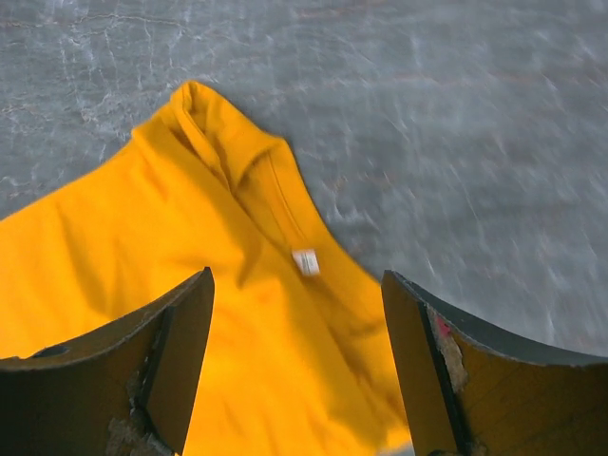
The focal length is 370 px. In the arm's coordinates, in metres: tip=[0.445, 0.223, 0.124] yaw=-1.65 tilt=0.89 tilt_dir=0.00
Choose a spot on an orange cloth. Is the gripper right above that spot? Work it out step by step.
Orange cloth: pixel (203, 190)
Going straight down, the gripper lands at: (313, 264)
Gap right in the image ~ -0.063 m
Gap up in the image ~ 0.045 m
Image right, in the arm's axes = (cos(yaw), sin(yaw)) = (cos(-1.65), sin(-1.65)) = (-0.079, -0.997)
Image up, in the arm's axes = (-sin(yaw), cos(yaw)) = (0.997, -0.079)
Move = gap right * image right + gap up * image up = -0.063 * (-0.079, -0.997) + 0.045 * (0.997, -0.079) = (0.050, 0.059) m
Goal = tip + move = (0.445, 0.223) + (0.050, 0.059) = (0.495, 0.282) m
Distance to move = sqrt(0.050**2 + 0.059**2) = 0.077 m
Lined up (within 0.02 m)? 0.077 >= 0.02, so no
